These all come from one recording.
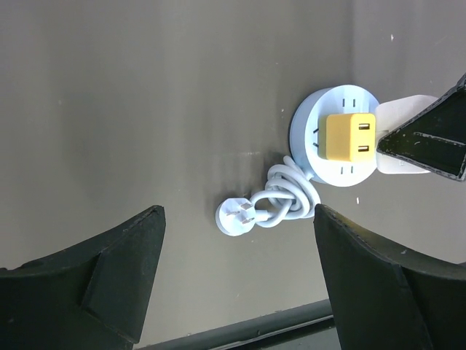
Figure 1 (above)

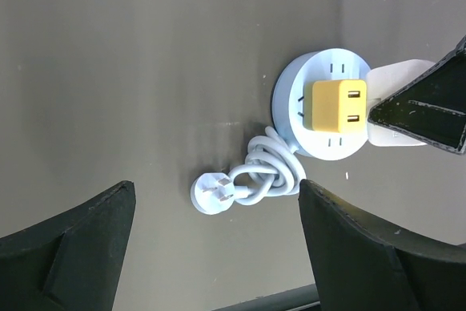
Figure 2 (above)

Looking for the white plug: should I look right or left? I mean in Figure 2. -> right
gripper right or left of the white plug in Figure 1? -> left
